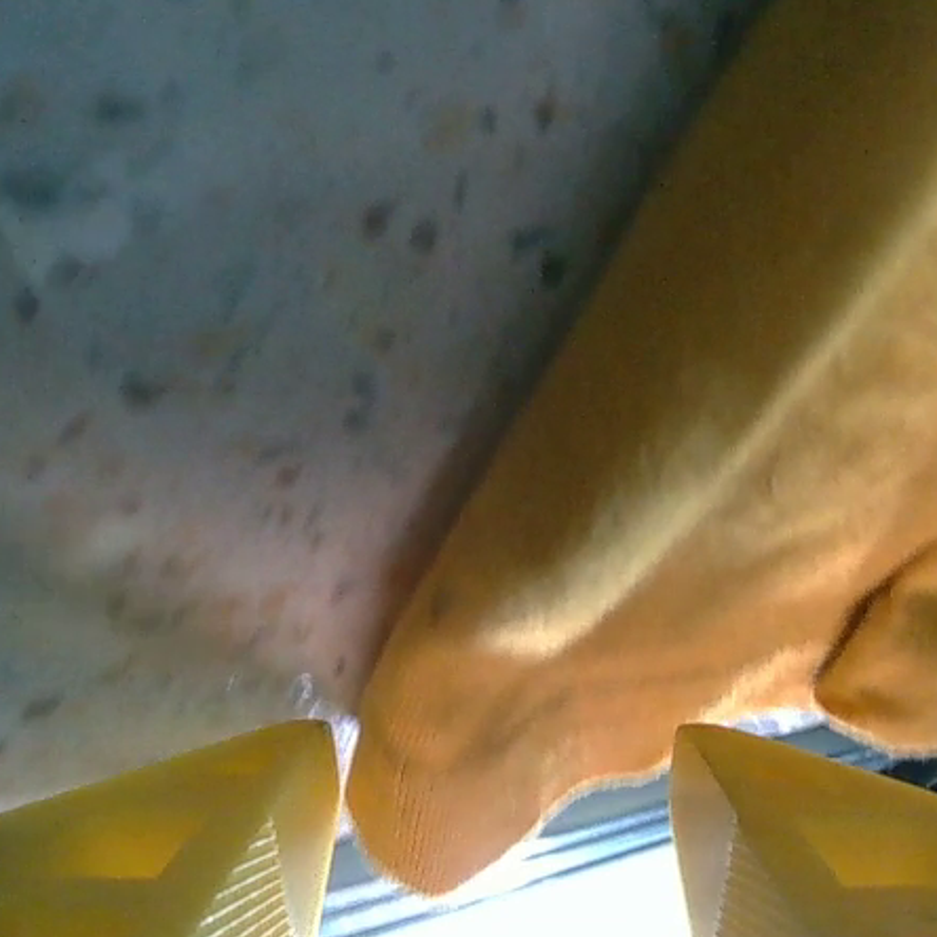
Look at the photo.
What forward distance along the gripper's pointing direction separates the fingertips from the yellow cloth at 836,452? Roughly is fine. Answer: 8 mm.
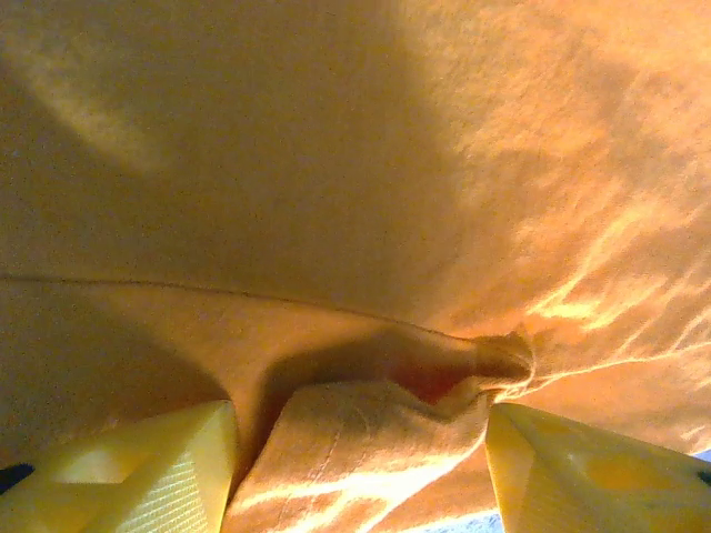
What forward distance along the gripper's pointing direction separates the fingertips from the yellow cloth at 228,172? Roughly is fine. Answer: 7 mm.
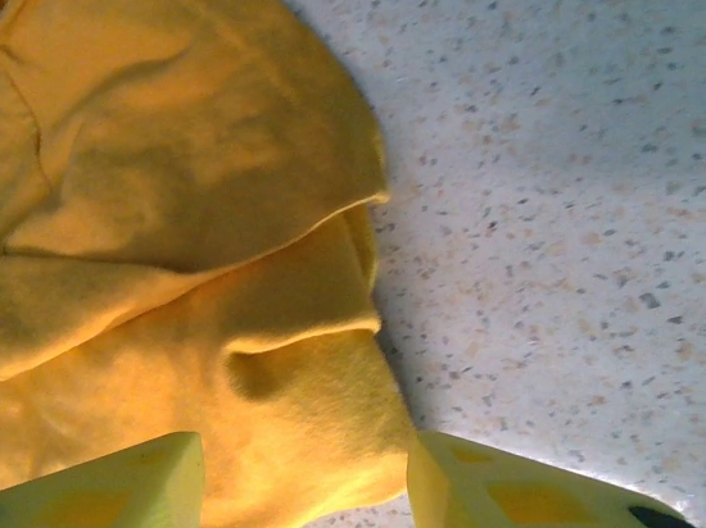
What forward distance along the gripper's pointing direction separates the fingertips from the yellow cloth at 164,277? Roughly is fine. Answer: 57 mm.
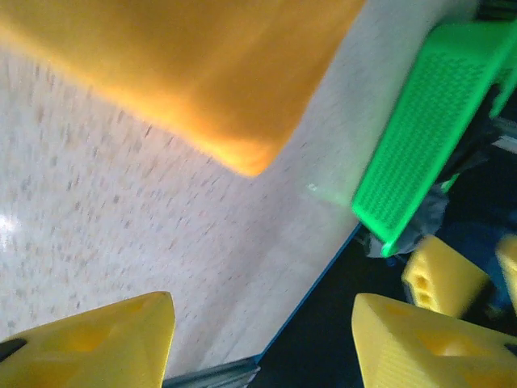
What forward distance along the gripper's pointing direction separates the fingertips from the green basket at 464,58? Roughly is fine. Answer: 320 mm.
